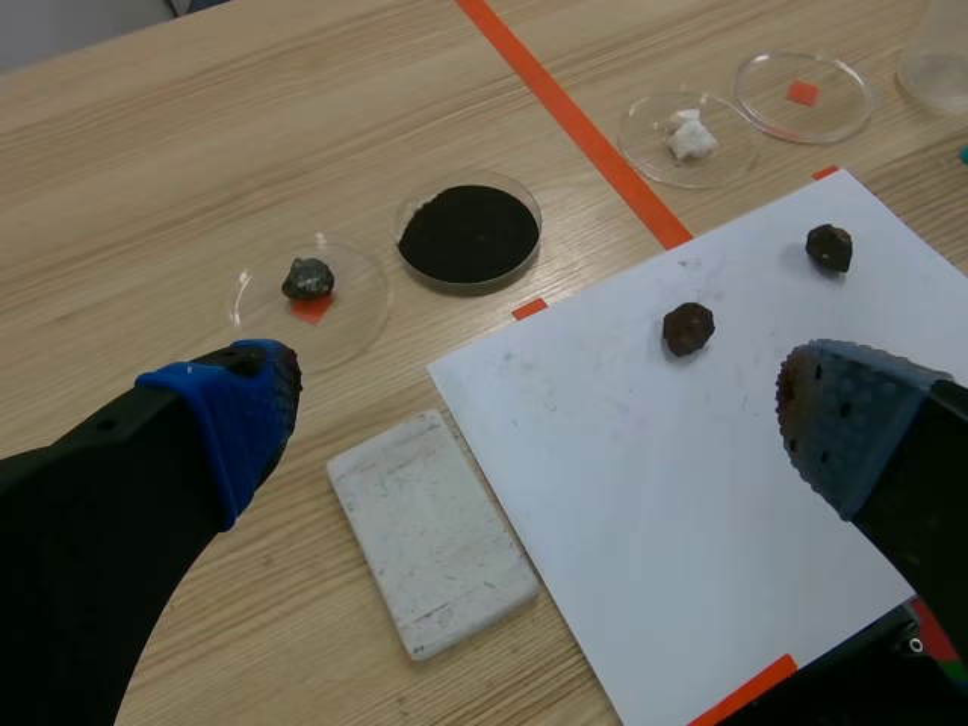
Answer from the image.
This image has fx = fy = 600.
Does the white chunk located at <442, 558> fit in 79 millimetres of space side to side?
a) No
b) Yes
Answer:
b
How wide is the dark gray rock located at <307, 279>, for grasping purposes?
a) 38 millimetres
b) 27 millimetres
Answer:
b
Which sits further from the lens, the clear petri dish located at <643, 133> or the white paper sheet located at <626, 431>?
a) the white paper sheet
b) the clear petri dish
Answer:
b
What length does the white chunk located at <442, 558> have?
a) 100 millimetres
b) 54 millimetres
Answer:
a
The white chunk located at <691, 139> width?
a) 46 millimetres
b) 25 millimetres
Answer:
b
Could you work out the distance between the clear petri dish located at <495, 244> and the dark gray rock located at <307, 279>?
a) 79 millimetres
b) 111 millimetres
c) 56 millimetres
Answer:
b
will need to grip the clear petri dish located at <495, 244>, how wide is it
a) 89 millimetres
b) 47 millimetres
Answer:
a
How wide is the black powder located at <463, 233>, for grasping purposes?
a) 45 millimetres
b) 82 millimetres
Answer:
b
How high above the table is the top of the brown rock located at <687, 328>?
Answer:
18 millimetres.
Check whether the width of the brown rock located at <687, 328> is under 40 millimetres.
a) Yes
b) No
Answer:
a
